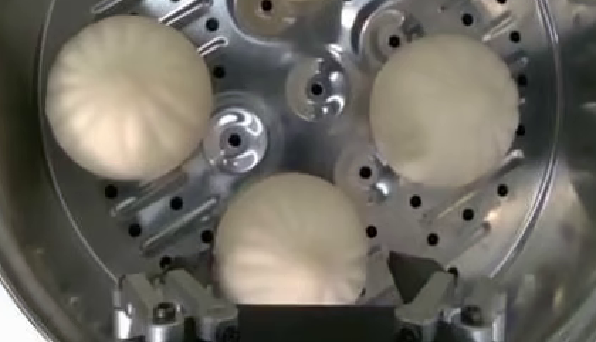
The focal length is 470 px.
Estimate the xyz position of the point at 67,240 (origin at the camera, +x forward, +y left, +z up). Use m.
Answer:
(0.214, 0.107, -0.032)

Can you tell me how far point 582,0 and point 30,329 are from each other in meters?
0.433

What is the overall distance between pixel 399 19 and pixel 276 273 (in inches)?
5.87

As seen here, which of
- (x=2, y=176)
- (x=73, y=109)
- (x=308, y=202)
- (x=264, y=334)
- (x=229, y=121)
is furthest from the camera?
(x=229, y=121)

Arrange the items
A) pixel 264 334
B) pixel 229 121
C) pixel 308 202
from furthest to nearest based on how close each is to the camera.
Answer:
pixel 229 121 > pixel 308 202 > pixel 264 334

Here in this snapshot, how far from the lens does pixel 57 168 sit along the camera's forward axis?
0.225m

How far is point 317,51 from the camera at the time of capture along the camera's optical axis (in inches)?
9.80

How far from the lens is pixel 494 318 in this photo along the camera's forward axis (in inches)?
6.17

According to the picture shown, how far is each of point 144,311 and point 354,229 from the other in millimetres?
119

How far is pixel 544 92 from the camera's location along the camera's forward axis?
0.256 metres

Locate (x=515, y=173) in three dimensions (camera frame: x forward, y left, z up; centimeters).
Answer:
(26.1, -11.9, -0.1)

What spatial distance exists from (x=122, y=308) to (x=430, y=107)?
0.521 ft

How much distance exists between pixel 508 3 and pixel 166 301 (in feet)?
0.756

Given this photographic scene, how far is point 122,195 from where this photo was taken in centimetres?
23.5

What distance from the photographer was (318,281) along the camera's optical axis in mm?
232

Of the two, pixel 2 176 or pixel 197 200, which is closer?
pixel 2 176

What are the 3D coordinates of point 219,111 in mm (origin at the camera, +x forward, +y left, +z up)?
(242, 41, 31)

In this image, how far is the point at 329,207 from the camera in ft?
0.743

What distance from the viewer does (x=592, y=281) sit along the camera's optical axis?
200 mm

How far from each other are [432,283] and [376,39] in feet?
0.444

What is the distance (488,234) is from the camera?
0.859 feet

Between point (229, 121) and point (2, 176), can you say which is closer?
point (2, 176)
